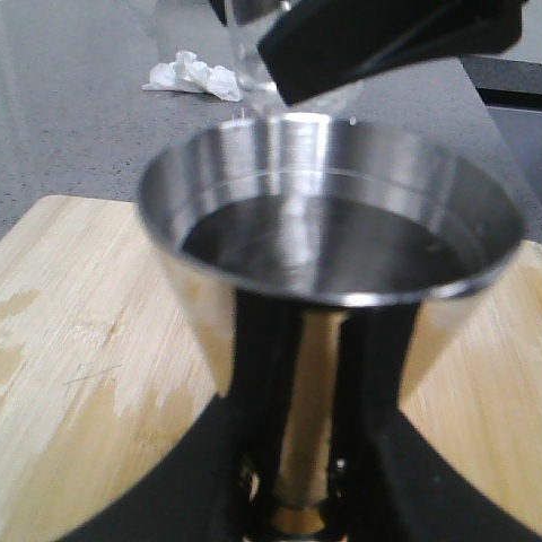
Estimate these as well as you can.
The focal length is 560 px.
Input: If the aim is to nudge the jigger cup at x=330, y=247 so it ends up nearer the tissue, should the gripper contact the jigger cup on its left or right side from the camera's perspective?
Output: Right.
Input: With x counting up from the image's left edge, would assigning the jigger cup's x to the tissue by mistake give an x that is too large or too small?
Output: Too large.
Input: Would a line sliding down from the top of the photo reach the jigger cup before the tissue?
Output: No.
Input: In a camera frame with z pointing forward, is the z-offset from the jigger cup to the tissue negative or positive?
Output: Positive.
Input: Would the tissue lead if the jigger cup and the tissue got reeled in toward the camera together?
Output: No.
